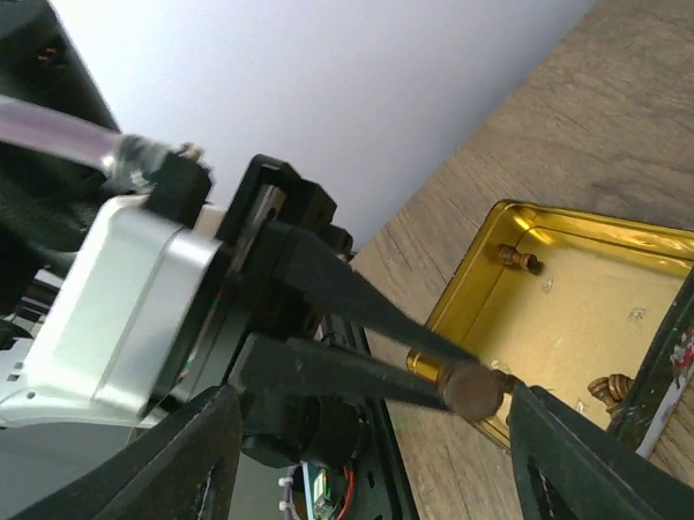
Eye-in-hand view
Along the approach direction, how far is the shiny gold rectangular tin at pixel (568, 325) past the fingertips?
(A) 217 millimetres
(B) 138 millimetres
(A) 217 millimetres
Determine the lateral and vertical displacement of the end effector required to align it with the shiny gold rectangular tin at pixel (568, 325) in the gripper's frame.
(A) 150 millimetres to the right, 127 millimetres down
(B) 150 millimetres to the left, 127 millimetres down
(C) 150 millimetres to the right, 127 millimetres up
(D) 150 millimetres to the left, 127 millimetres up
(A) 150 millimetres to the right, 127 millimetres down
